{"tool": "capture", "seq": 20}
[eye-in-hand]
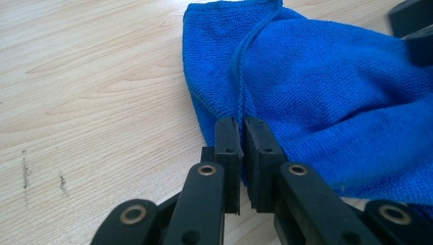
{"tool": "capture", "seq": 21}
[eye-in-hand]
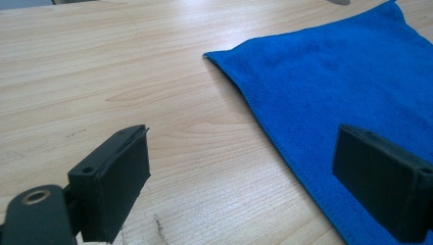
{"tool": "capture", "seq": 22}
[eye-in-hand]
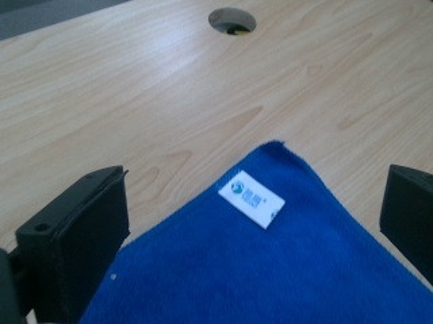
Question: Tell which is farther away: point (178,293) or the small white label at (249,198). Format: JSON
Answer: {"value": "small white label at (249,198)"}

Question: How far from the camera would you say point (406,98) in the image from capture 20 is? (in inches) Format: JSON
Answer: {"value_in": 5.8}

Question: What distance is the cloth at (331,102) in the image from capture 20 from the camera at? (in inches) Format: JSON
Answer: {"value_in": 5.4}

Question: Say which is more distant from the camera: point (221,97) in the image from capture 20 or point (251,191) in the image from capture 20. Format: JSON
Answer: {"value": "point (221,97) in the image from capture 20"}

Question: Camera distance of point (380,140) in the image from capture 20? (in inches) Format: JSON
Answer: {"value_in": 4.7}

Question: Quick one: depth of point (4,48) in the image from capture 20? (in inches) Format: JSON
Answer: {"value_in": 8.2}

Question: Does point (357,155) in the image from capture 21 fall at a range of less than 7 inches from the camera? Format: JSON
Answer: {"value": true}

